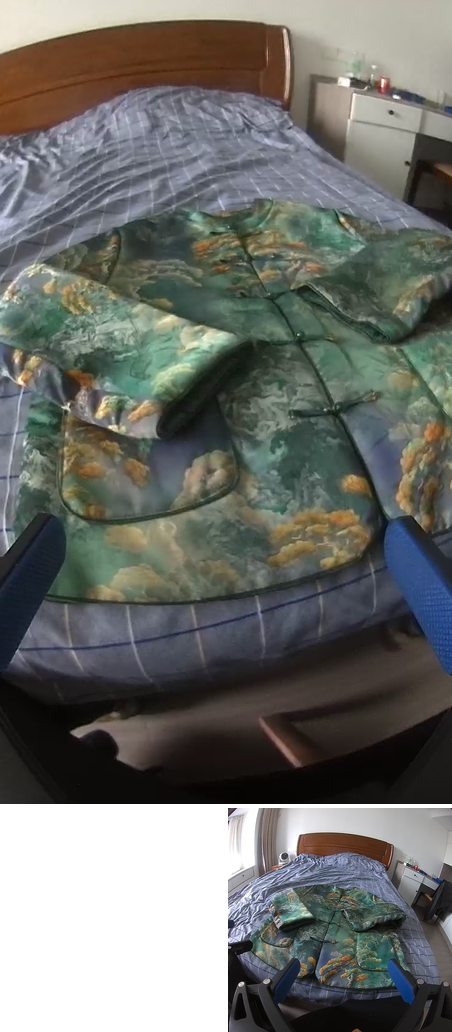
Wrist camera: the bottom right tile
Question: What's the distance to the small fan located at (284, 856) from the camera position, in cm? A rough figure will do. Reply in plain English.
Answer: Roughly 180 cm from the viewpoint.

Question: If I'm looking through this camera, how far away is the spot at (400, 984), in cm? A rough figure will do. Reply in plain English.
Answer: Close to 8 cm.

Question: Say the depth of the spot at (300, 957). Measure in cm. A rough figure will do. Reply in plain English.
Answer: Somewhere near 28 cm.

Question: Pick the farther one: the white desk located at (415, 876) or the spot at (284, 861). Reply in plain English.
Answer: The spot at (284, 861) sits farther back.

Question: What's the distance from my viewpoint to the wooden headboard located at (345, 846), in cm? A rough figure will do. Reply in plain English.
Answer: About 158 cm.

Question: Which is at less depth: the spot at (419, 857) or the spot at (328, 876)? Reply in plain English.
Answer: The spot at (328, 876) is nearer.

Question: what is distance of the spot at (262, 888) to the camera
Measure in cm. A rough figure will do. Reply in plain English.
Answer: 64 cm.

